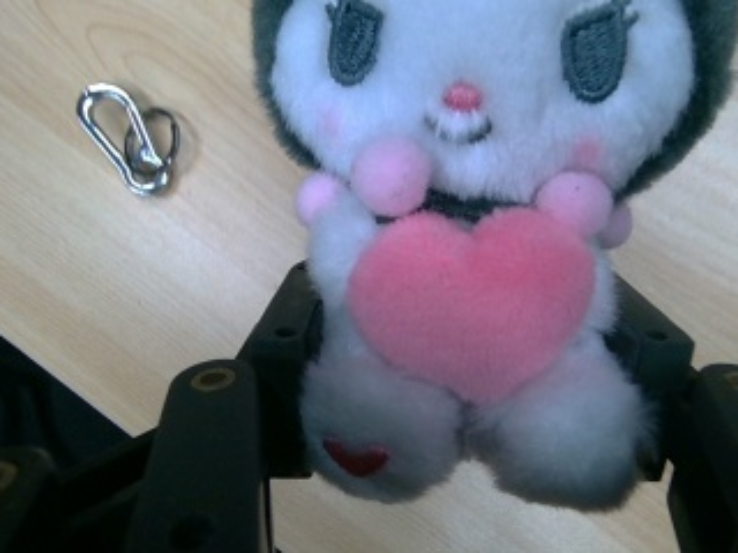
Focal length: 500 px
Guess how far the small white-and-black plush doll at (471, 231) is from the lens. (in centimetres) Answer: 7.1
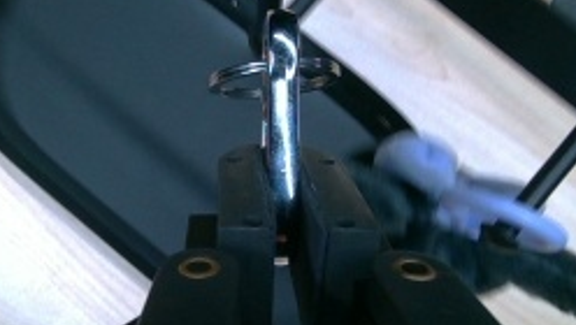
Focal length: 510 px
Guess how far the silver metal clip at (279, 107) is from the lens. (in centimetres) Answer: 9.5
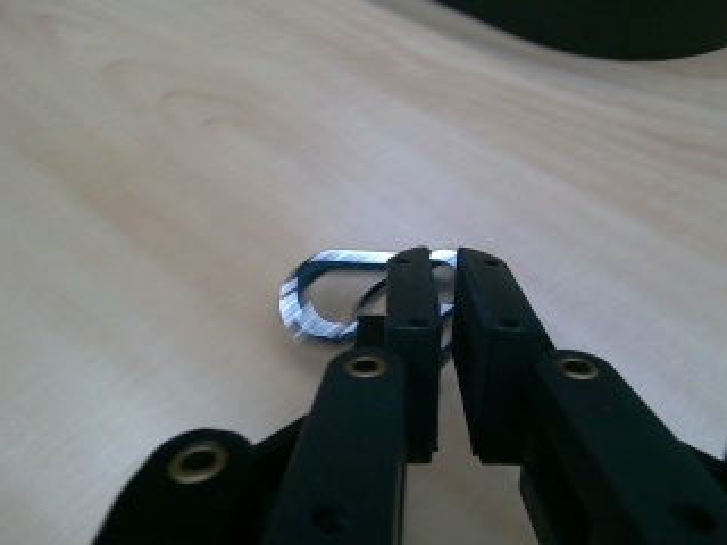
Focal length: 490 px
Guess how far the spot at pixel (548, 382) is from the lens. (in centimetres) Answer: 6.8
